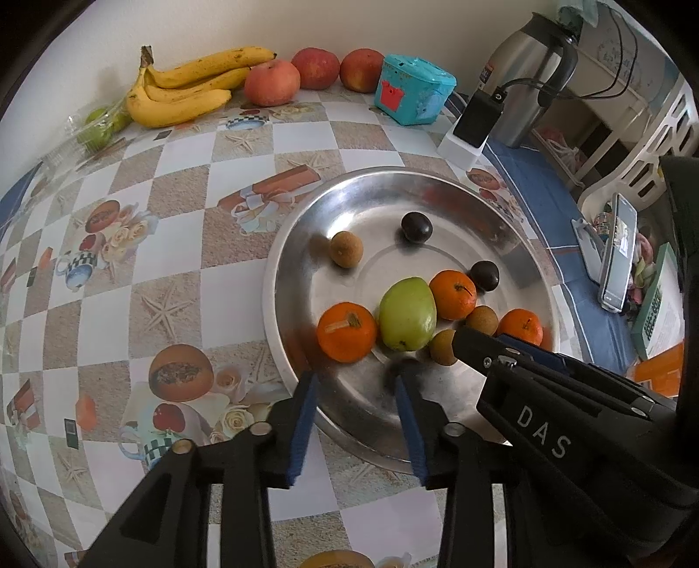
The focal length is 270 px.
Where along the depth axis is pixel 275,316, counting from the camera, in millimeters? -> roughly 146 millimeters
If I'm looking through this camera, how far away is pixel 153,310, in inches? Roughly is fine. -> roughly 6 inches
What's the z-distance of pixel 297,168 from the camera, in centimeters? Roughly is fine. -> roughly 23 centimeters
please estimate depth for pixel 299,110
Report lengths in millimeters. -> roughly 267 millimeters
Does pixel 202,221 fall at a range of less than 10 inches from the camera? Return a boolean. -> true
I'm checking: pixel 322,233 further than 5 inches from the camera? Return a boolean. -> true
